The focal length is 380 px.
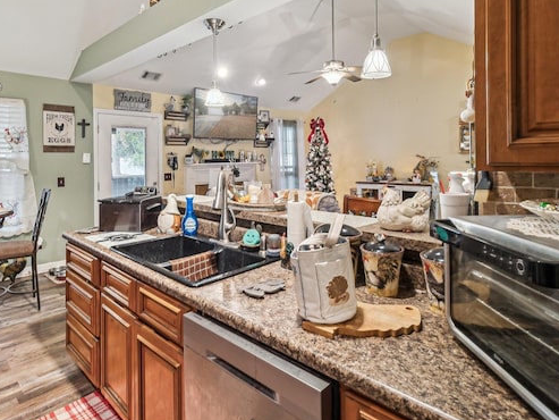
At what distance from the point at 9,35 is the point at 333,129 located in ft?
18.1

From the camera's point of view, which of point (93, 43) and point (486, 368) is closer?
point (486, 368)

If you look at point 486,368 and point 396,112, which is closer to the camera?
point 486,368

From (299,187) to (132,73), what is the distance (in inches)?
162

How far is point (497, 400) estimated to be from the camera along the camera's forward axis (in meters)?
0.75

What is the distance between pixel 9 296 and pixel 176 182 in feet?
8.75

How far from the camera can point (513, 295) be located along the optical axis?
2.66ft

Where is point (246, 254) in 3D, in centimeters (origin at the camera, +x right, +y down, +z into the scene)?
(-16, 21, 181)

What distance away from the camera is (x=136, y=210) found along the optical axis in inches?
90.5

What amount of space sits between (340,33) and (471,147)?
17.1 ft

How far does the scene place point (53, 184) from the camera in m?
4.41

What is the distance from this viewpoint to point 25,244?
335cm

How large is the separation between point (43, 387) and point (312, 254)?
6.95 ft

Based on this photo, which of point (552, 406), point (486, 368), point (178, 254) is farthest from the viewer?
point (178, 254)

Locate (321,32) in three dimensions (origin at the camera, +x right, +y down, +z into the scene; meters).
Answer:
(0.61, -2.64, 5.66)

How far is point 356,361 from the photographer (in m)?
0.87

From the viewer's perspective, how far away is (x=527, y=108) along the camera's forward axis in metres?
0.88

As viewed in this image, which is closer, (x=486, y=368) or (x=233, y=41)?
(x=486, y=368)

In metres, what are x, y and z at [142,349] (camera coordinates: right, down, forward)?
(-0.57, 0.57, 1.52)

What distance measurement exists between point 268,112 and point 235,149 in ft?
3.61

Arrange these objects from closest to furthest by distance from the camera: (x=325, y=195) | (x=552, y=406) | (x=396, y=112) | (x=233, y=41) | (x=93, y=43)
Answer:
(x=552, y=406)
(x=325, y=195)
(x=93, y=43)
(x=233, y=41)
(x=396, y=112)

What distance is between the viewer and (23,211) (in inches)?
164

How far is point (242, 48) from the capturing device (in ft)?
17.1
